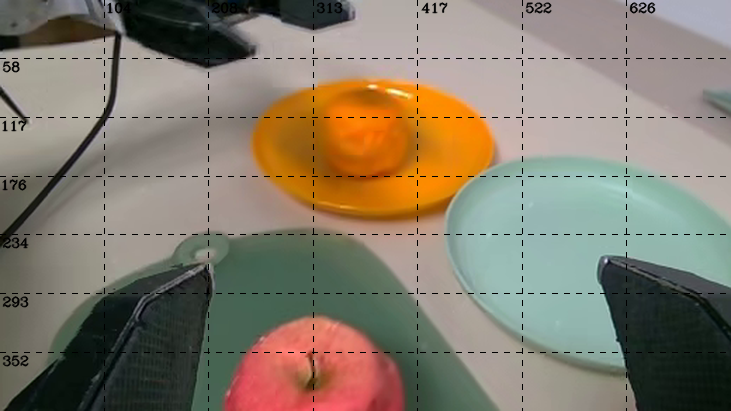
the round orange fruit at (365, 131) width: 7.3 cm
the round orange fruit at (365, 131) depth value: 41.2 cm
